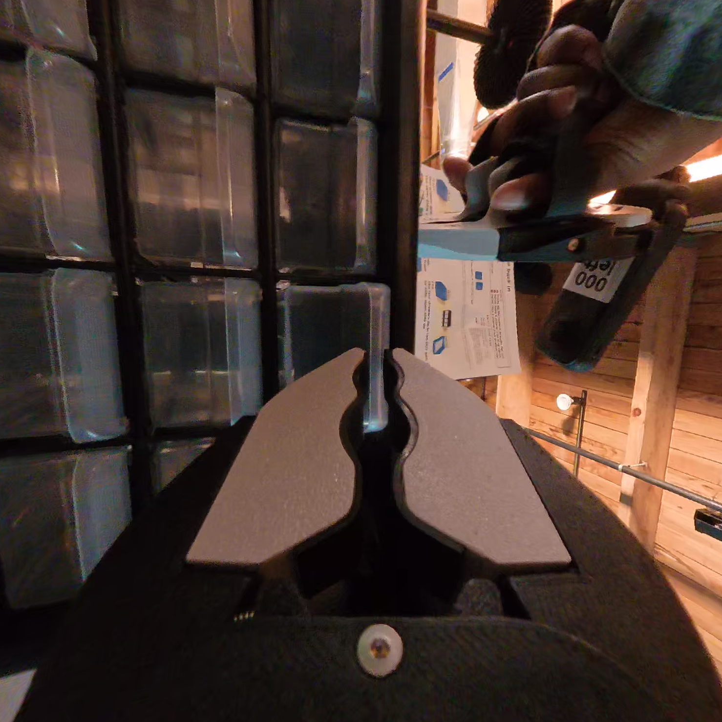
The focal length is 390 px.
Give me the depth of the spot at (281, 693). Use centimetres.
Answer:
about 4.4 cm
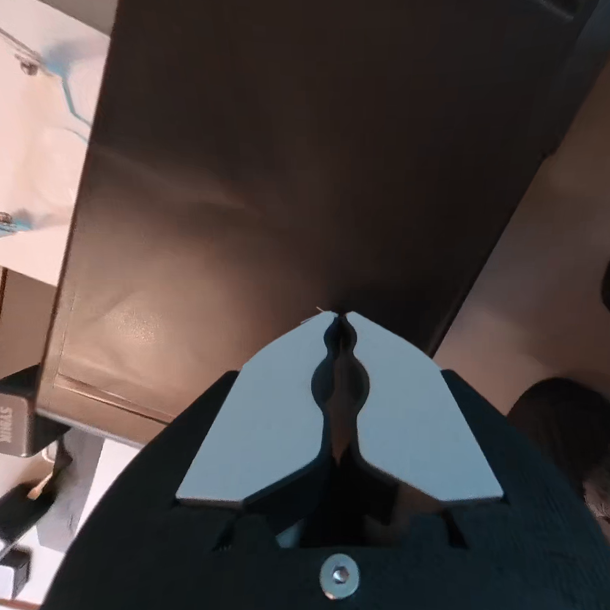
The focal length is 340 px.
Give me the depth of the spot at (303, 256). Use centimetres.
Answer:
about 14.3 cm
